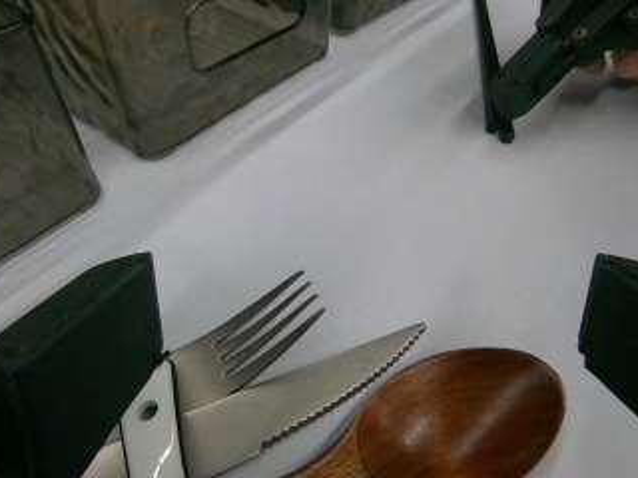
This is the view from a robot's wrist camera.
1. Estimate how far from the lens point 286,347 is. Reply in plain English.
The distance from the camera to point 286,347 is 0.150 m.
2. What's the z-distance of the wooden spoon at 461,413 from the camera? Reply in plain English.
Along the camera's viewing axis, the wooden spoon at 461,413 is 0.129 m out.
3. Estimate how far from the lens the serrated knife at 318,389 is. Reply in plain English.
The camera's distance to the serrated knife at 318,389 comes out to 0.140 m.
4. Can you tell me which is farther away, point 278,184 or the steel fork at 208,361? Reply in plain English.
Of point 278,184 and the steel fork at 208,361, the one farther from the camera is point 278,184.
5. Please report the distance between the lens and point 288,164. Reply in plain English.
The range from the camera to point 288,164 is 0.214 m.
